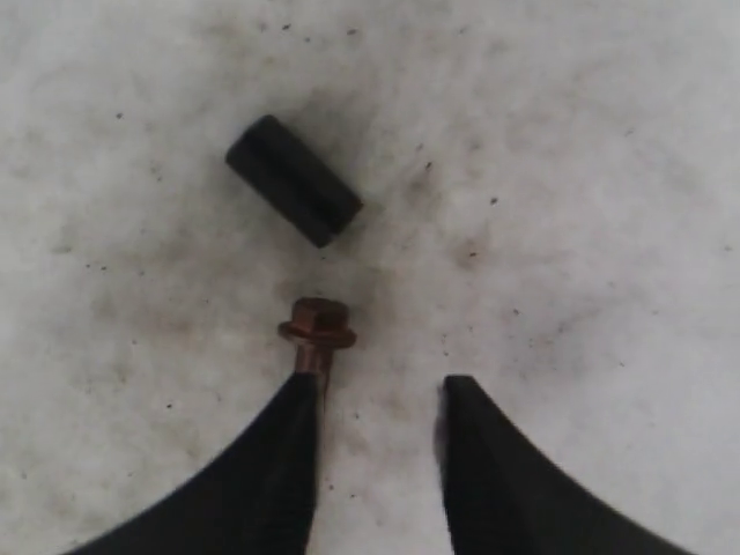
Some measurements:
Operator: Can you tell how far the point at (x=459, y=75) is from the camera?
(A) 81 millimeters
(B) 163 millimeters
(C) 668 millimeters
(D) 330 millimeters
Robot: (B) 163 millimeters
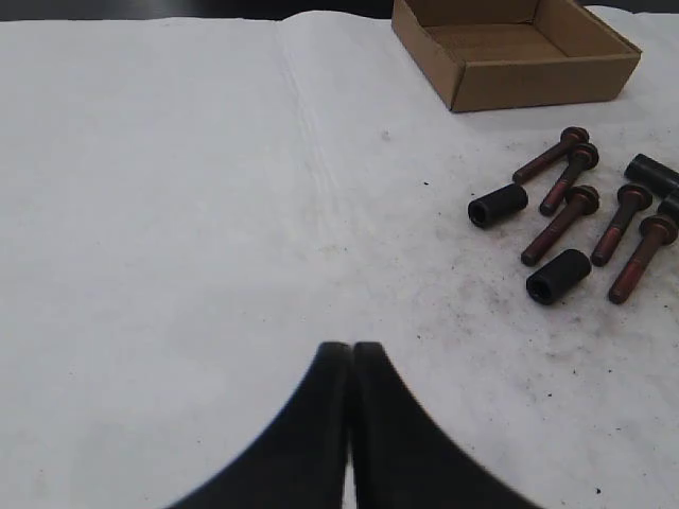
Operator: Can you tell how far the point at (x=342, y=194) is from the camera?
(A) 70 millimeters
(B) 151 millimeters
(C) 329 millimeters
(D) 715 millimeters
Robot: (C) 329 millimeters
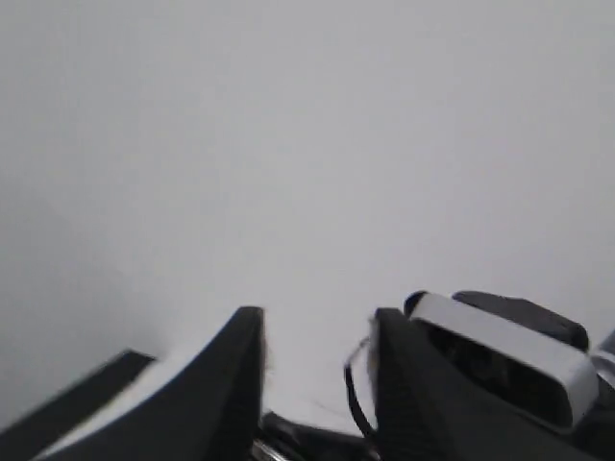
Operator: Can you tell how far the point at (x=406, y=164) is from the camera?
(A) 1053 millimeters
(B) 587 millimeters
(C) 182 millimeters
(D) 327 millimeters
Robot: (B) 587 millimeters
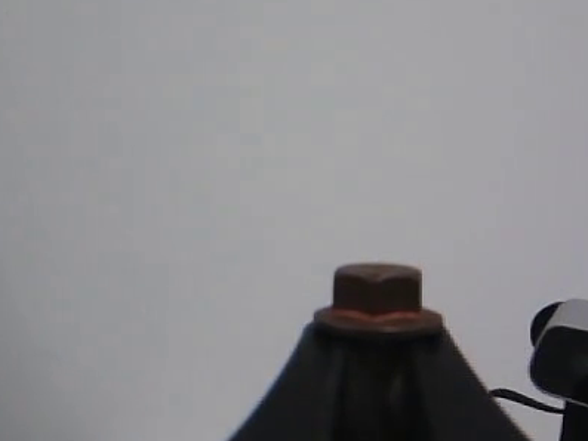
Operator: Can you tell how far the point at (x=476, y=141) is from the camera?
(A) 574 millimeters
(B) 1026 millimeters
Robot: (A) 574 millimeters
